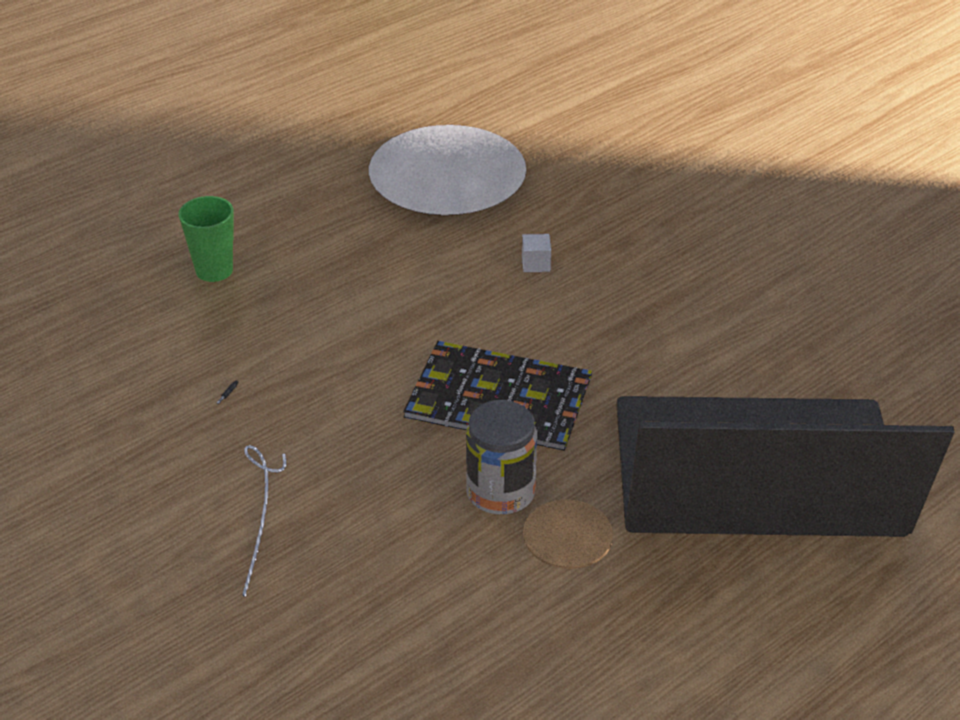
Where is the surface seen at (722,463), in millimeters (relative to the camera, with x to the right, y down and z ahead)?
(251, 107, 1570)

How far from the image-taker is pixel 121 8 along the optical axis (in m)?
2.572

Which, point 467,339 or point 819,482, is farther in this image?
point 467,339

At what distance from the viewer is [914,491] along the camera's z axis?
160.5 cm

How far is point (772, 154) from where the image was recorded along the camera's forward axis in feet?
7.360

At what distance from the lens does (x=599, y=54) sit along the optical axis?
2.459m

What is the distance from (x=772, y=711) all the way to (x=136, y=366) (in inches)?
34.75

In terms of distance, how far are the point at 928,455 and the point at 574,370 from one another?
1.558ft

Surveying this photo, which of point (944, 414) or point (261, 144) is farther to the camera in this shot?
point (261, 144)

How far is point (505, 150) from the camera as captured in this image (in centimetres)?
222.4

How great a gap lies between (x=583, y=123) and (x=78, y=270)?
0.784 m

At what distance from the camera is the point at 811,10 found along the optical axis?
2.568 metres

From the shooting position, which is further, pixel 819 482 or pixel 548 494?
pixel 548 494

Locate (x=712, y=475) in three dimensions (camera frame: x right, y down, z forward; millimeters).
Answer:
(243, 121, 1588)

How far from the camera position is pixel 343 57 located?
8.043 feet

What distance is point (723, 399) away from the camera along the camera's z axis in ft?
5.998

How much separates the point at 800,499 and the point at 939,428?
17.5cm
